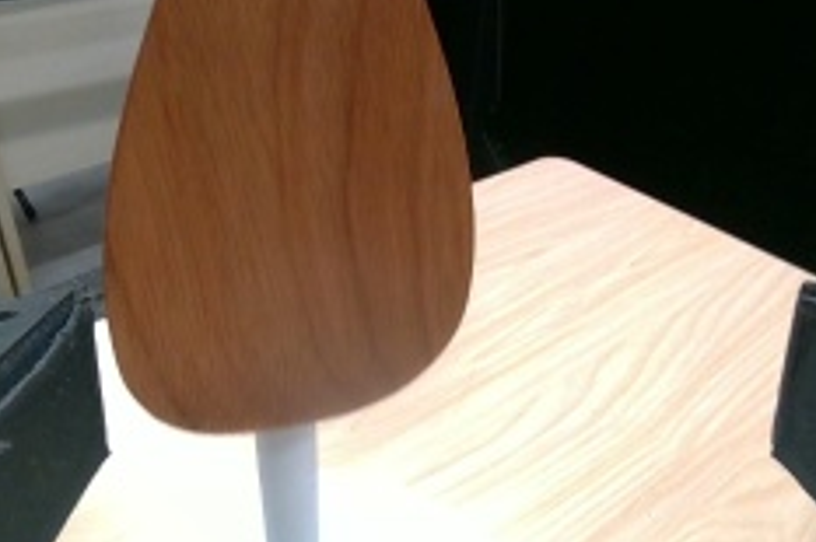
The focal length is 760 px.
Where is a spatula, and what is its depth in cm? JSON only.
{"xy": [288, 148], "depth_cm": 13.7}
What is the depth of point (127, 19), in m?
1.497
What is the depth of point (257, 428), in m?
0.167
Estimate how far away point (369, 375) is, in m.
0.170
